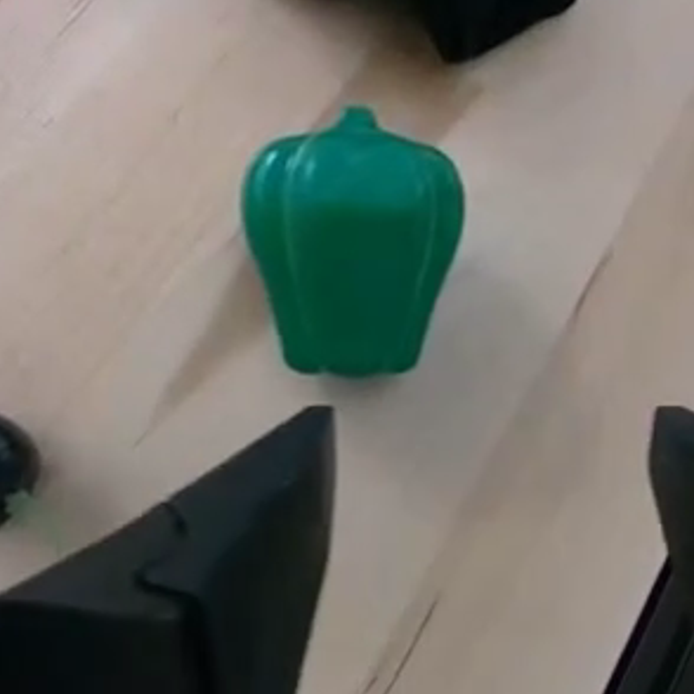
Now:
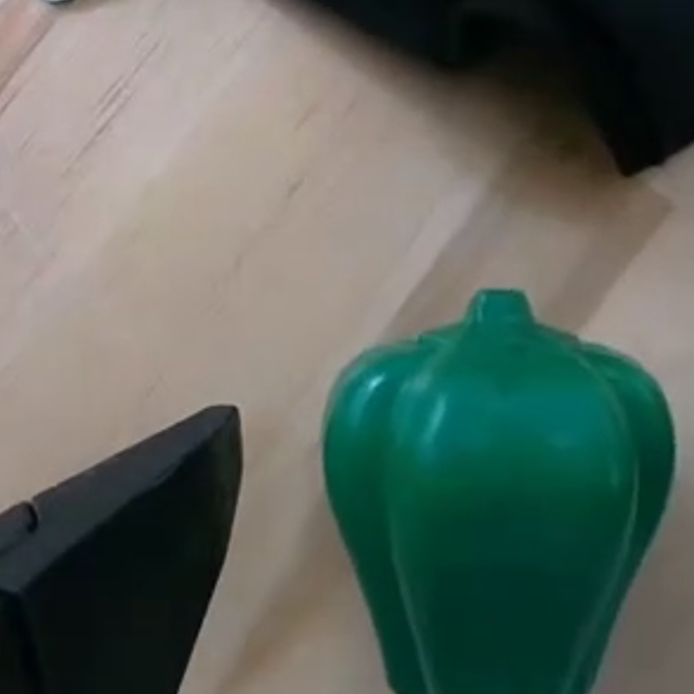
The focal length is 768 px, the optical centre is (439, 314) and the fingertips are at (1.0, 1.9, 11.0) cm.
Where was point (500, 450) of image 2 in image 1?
[351, 186]
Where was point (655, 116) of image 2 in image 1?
[461, 20]
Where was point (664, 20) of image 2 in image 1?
out of view
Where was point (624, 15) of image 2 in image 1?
out of view
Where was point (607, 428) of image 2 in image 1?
[418, 178]
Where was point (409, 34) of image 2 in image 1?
out of view
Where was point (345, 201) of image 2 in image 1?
[254, 76]
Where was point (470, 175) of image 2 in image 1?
[342, 64]
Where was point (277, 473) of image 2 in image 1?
[207, 257]
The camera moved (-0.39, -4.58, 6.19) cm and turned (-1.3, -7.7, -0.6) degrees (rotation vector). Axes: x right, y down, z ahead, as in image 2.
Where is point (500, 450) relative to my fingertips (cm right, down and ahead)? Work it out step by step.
Same point in image 1: (351, 186)
Lens distortion: small
With the camera's turn undone = (351, 186) rotated by (1.3, 7.7, 0.6) degrees = (456, 168)
Disparity in y = 168 - 450 = -282 px
Pixels from centre = 168 - 314 = -146 px
Depth = (focal length * move down - pixels from centre * move ahead) / disparity = (768 * (-4.58) - (-146) * 6.19) / (-282) = (-3517.44 - (-903.74)) / (-282) = -2613.7 / (-282) = 9.3 cm
Right of the camera = (x - centre x) * depth / focal length = (500 - 439) * 9.3 / 768 = 0.7 cm
Down from the camera = (y - centre y) * depth / focal length = (450 - 314) * 9.3 / 768 = 1.6 cm
Offset = (right, down, depth) - fingertips = (0.7, 1.6, 9.3) - (1.0, 1.9, 11.0) = (-0.3, -0.3, -1.7) cm
Between the fingers? yes
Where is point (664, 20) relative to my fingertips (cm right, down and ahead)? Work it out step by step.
Same point in image 1: out of view, so can't triangulate
Depth: about 11.3 cm
Right of the camera = (x - centre x) * depth / focal length = (664 - 439) * 11.3 / 768 = 3.3 cm
Down from the camera = (y - centre y) * depth / focal length = (20 - 314) * 11.3 / 768 = -4.3 cm
Offset = (right, down, depth) - fingertips = (3.3, -4.3, 11.3) - (1.0, 1.9, 11.0) = (2.3, -6.2, 0.3) cm
Between the fingers? no
